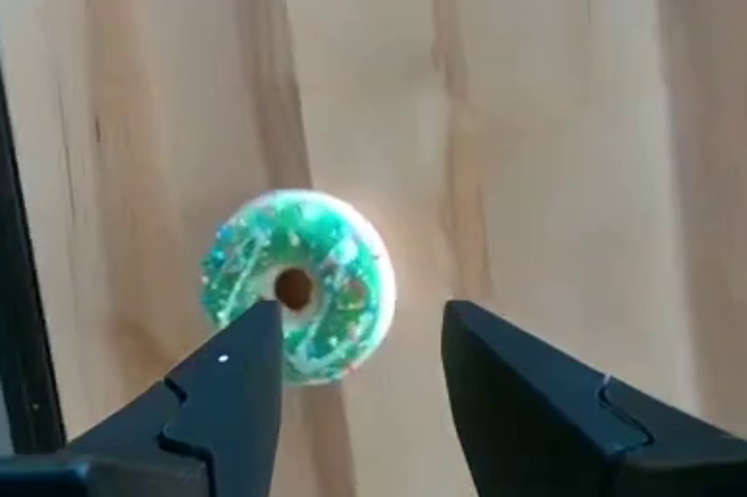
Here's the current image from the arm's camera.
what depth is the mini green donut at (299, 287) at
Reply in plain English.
The mini green donut at (299, 287) appears at a camera distance of 16.5 centimetres.

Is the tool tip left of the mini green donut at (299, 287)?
no

